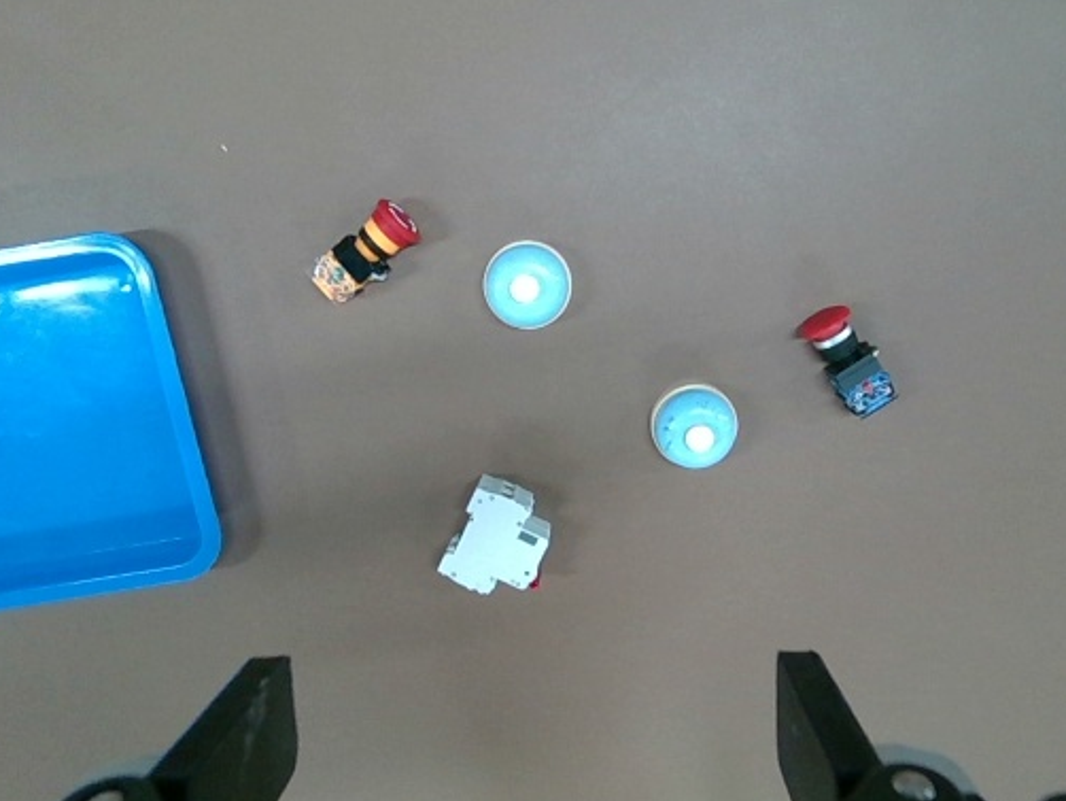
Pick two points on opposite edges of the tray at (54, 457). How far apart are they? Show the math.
Real span: about 26.0 cm
Edge pixels: (12, 250), (66, 599)
Apparent span = sqrt((66 - 12)^2 + (599 - 250)^2) = 353 px
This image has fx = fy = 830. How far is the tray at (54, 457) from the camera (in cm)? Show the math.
Depth = focal length * real span / apparent span = 830 * 26.0 / 353 = 61.1 cm
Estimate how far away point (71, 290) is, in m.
0.604
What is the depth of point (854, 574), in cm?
64.1
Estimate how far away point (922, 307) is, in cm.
60.2
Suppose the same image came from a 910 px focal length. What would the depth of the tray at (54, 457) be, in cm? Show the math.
Depth = focal length * real span / apparent span = 910 * 26.0 / 353 = 67.0 cm
